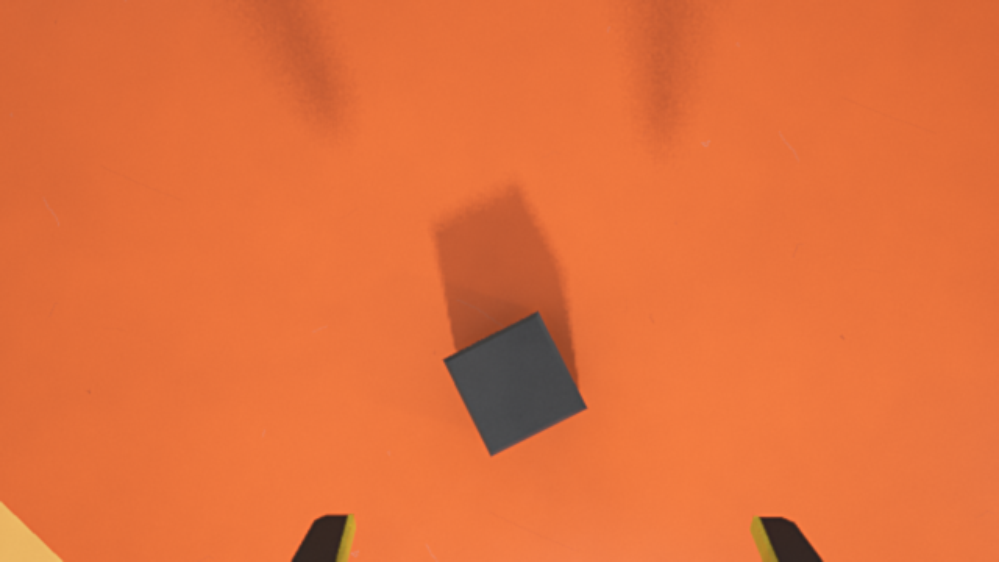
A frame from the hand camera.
Where's point (153, 203) relative to you, gripper frame, all three ways (cm)? left by 13.2, up by 2.8, forward by 10.9
Where's point (921, 94) relative to you, gripper frame, all three ways (cm)? right by 12.5, up by 6.4, forward by 11.7
Estimate how far from the lens the cube is. Report lengths in cm. Digits only. 17.9
To center the gripper on point (2, 529), go left or right? left
